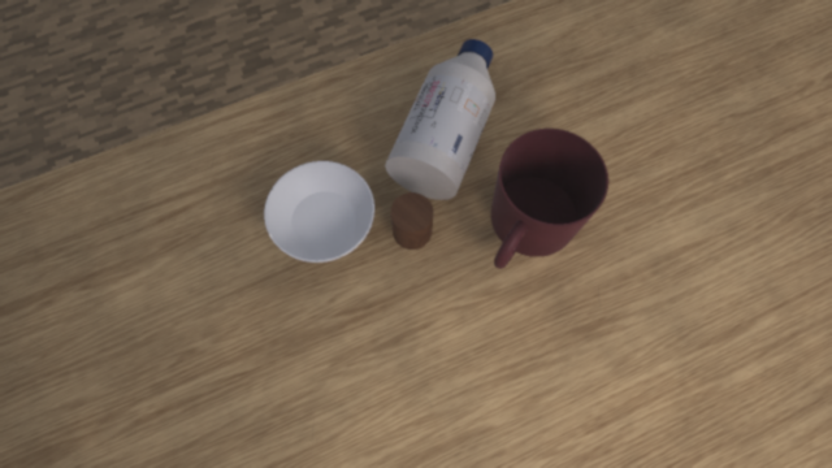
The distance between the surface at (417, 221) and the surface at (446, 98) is 10.3 centimeters.
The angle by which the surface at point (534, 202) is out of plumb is 90°.
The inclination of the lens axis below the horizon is 69°.
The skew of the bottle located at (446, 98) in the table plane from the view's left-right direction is 68°.
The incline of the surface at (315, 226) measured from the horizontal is 0°.
